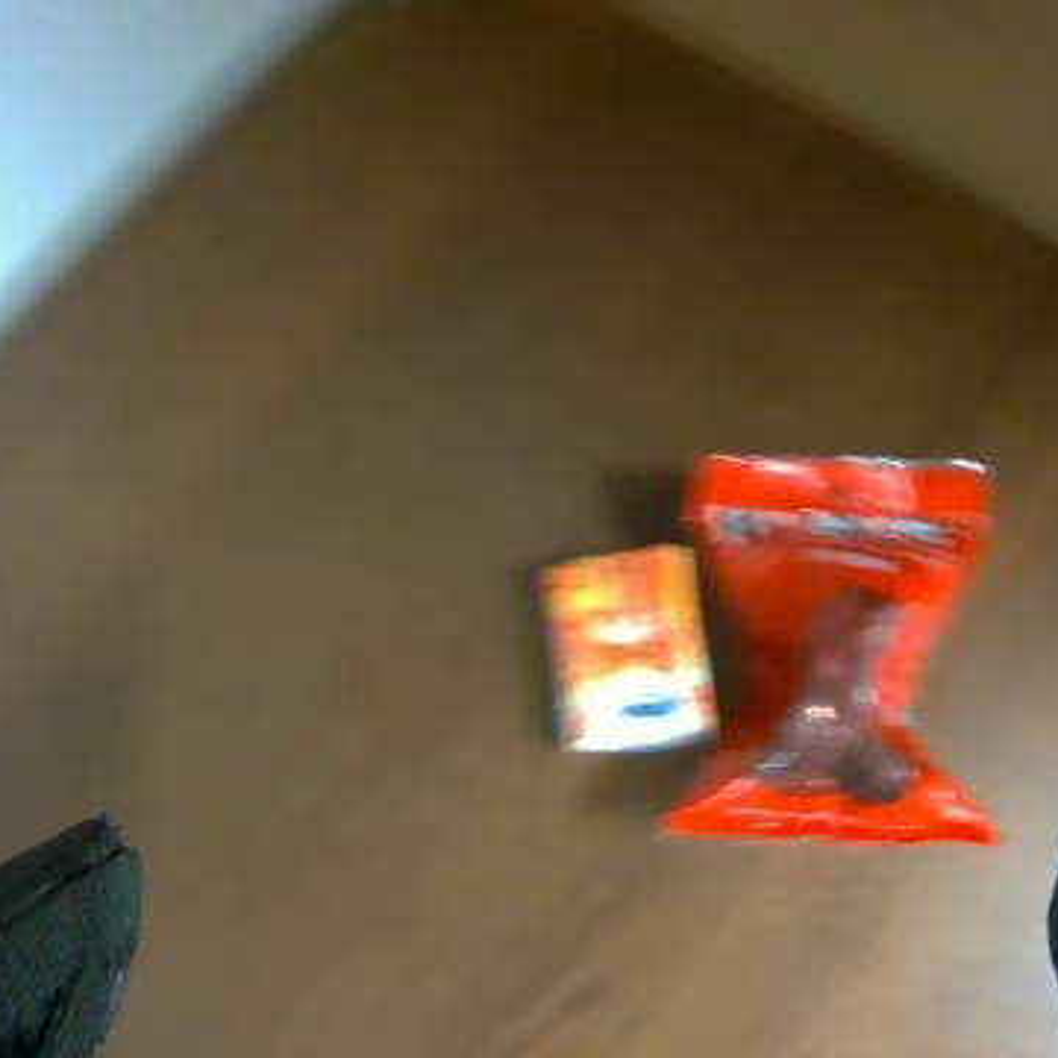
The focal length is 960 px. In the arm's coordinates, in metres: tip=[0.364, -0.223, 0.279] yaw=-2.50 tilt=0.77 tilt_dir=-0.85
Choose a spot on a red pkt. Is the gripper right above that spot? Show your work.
Red pkt: at (839, 539)
Where the gripper would land: (653, 867)
Offset right in the image ≈ 0.070 m
Offset up in the image ≈ 0.114 m
Image right, in the arm's axes = (cos(yaw), sin(yaw)) = (cos(-2.50), sin(-2.50)) = (-0.801, -0.598)
Image up, in the arm's axes = (-sin(yaw), cos(yaw)) = (0.598, -0.801)
Move = offset right * image right + offset up * image up = 0.070 * (-0.801, -0.598) + 0.114 * (0.598, -0.801) = (0.012, -0.133) m
Target = tip + move = (0.364, -0.223) + (0.012, -0.133) = (0.376, -0.356) m
Distance to move = sqrt(0.012^2 + (-0.133)^2) = 0.134 m
Lined up (within 0.02 m)? 0.134 >= 0.02, so no
